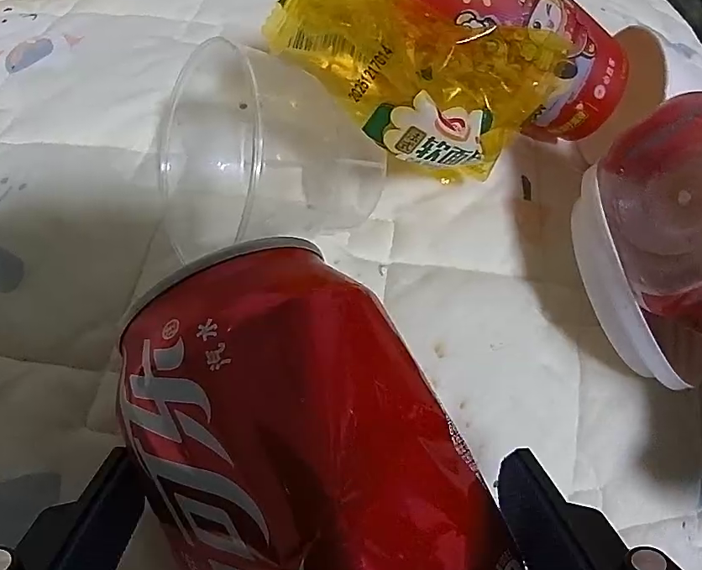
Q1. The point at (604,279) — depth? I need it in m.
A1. 0.15

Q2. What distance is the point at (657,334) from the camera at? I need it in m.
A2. 0.15

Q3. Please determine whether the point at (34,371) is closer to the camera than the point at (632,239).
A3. Yes

